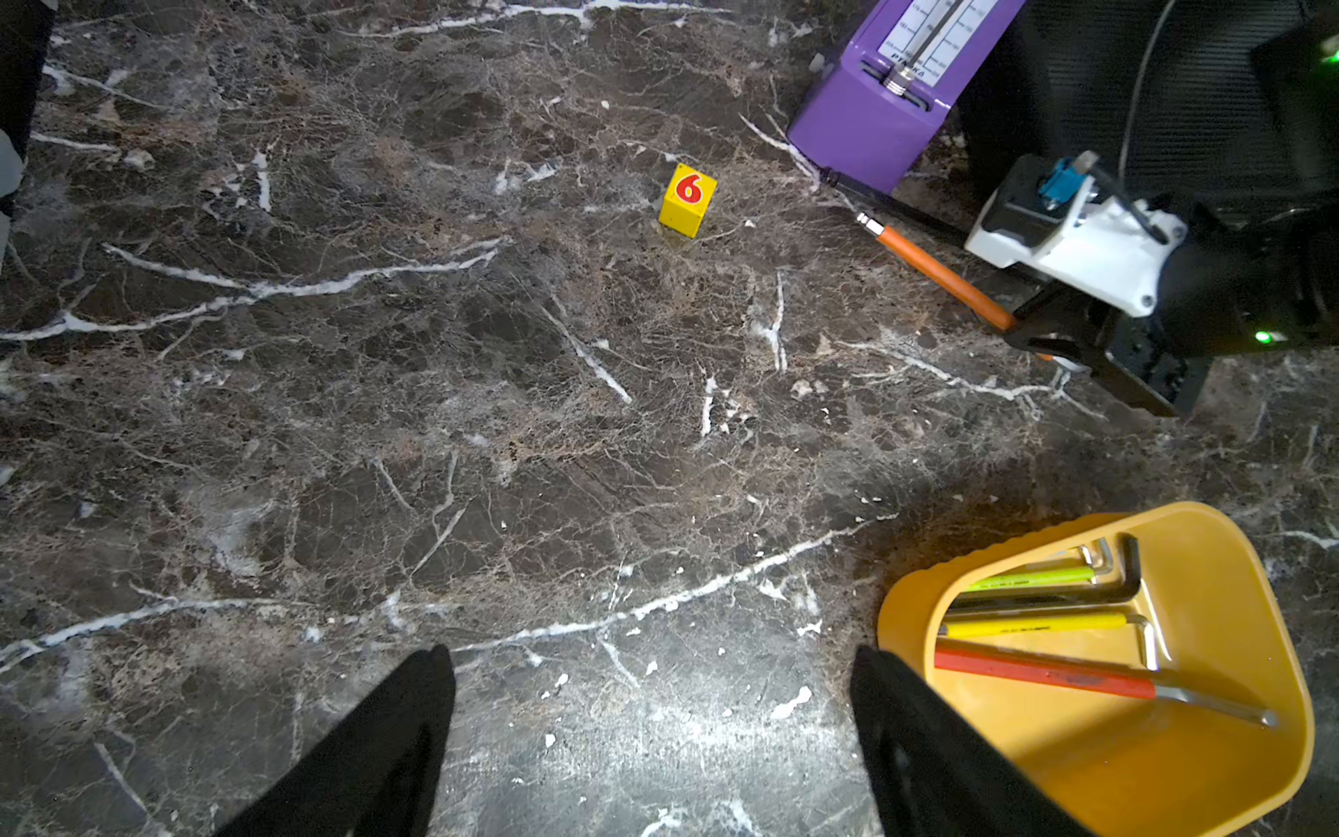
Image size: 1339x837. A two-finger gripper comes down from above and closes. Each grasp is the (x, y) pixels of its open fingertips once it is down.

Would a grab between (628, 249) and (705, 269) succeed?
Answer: No

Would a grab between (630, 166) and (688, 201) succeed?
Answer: No

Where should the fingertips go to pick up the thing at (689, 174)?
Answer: [[652, 194], [716, 225]]

